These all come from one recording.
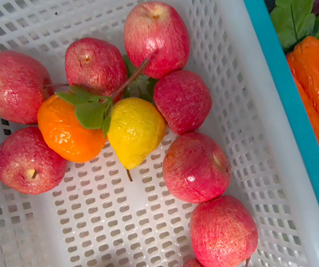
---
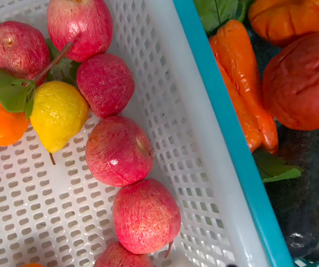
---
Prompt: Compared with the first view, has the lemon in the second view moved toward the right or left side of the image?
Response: left

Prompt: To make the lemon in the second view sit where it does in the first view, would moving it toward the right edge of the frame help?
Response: yes

